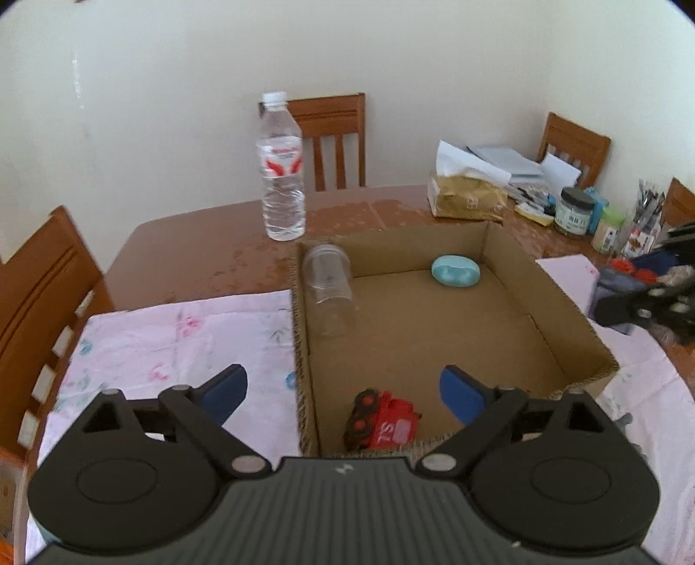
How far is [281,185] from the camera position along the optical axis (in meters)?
0.43

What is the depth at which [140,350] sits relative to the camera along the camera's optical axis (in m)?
0.32

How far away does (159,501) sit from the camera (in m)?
0.04

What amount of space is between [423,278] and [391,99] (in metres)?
1.03

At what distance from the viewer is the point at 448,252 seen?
0.39m

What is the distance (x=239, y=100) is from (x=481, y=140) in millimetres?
1039

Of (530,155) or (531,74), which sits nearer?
(531,74)

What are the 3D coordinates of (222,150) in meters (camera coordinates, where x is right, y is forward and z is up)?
(-0.466, 1.103, 0.543)

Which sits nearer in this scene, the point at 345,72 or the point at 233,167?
the point at 345,72

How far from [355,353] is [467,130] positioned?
1314mm

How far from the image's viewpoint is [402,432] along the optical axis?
8.22 inches

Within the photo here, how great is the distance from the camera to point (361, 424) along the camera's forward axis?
213 mm

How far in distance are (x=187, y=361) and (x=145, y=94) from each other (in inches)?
45.16

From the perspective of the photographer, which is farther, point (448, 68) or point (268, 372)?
point (448, 68)

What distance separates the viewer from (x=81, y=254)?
416mm

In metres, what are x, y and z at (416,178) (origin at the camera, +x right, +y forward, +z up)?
(0.321, 1.335, 0.496)

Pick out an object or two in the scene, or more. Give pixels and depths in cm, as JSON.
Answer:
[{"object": "red toy engine", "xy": [382, 424], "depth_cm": 21.4}]

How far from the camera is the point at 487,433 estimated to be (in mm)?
69
